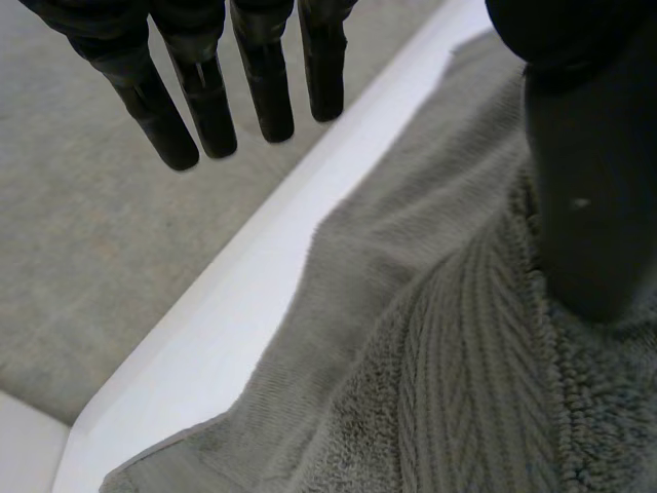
Relative to the surface at column 67, row 165, how far back does the surface at column 383, row 67 sit?
[A] 22.2 cm
[B] 45.8 cm
[C] 10.7 cm
[D] 5.2 cm
A

Relative to the surface at column 112, row 237, how far back does the surface at column 353, row 23 sit?
[A] 8.4 cm
[B] 14.7 cm
B

How far does the surface at column 272, row 205 lie from the point of view of this shot?
[A] 137.7 cm
[B] 71.1 cm
B

